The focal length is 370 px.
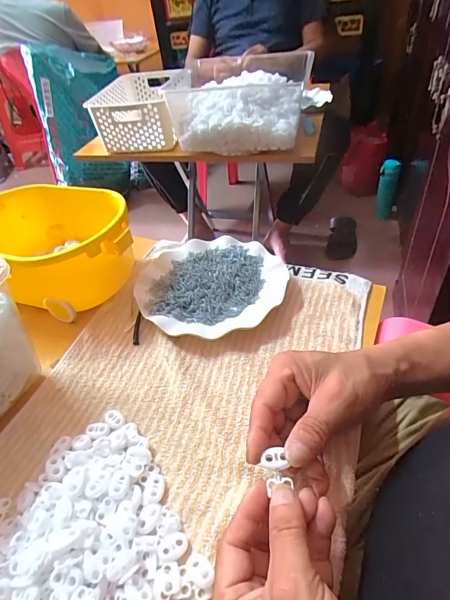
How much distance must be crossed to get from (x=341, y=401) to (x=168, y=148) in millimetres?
781

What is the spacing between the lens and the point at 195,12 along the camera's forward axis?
1.522 metres

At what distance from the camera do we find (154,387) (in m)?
0.380

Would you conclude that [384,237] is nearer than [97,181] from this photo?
Yes

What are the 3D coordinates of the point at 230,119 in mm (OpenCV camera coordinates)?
(11, -372, 762)

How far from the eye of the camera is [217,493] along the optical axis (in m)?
0.299

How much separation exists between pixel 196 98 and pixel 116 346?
64.9 cm

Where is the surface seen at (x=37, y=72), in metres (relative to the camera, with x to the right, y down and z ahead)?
(-0.700, -0.846, 1.374)

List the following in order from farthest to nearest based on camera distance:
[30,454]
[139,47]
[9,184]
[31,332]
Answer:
[9,184], [139,47], [31,332], [30,454]

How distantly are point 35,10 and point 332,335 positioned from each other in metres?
1.786

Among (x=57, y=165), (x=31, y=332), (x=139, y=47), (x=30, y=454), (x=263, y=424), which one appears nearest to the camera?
(x=263, y=424)

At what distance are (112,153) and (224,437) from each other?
79.8 cm

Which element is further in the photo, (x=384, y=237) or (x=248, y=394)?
(x=384, y=237)

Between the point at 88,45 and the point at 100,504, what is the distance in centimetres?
181.8

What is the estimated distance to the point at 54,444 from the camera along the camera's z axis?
0.340 metres

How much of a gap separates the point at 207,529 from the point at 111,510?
7.5cm

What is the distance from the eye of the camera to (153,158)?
35.20 inches

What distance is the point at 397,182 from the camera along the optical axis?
1.399 m

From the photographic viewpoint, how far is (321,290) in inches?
18.28

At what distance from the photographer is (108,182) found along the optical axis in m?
1.721

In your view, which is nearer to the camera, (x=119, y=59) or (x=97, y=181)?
(x=97, y=181)

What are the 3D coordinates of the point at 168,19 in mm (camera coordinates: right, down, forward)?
(-251, -1249, 1643)

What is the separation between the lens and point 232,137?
789 millimetres
